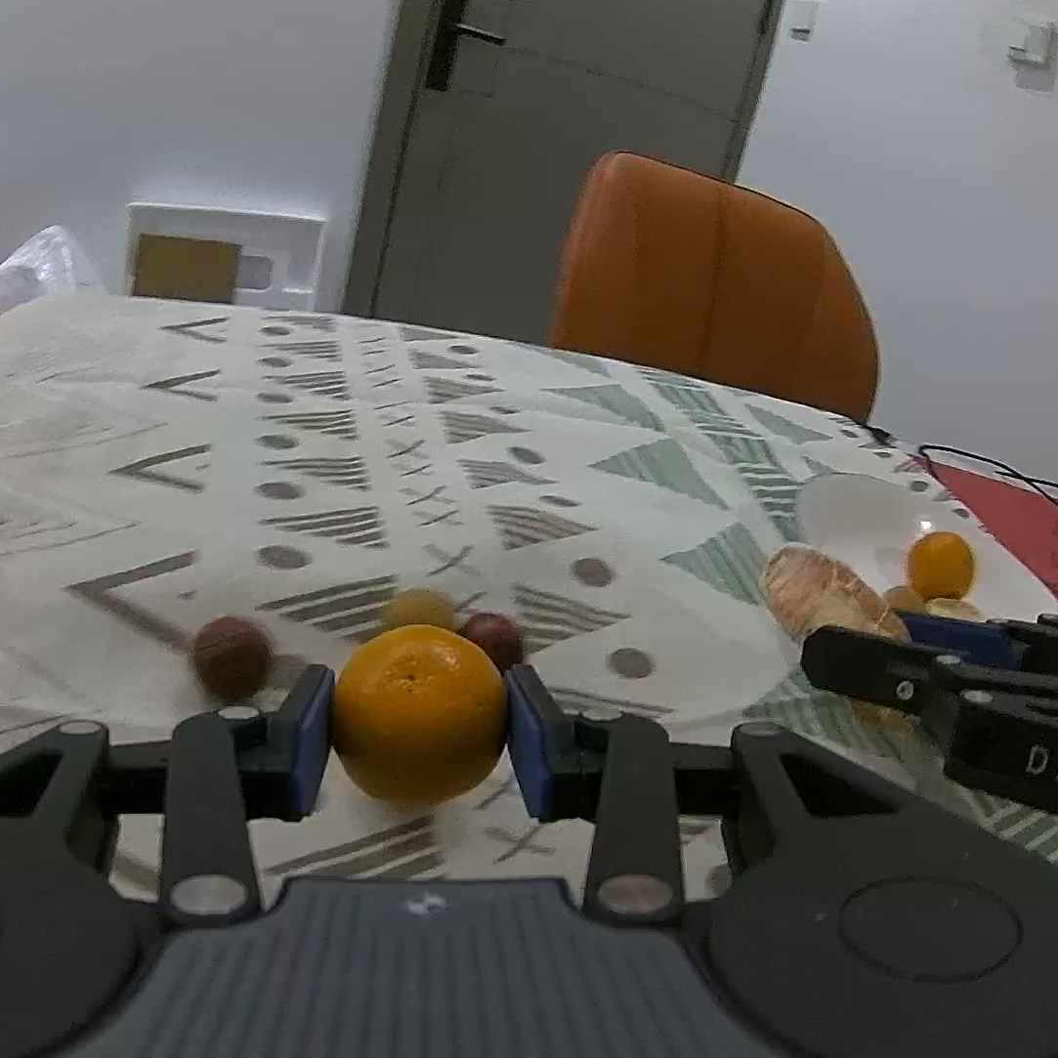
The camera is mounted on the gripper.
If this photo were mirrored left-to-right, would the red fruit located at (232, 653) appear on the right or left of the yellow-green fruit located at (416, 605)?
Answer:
Right.
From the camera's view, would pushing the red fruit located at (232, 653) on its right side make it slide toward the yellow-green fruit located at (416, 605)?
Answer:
No.
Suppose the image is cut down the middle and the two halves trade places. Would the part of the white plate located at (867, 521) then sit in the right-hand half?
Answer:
No.
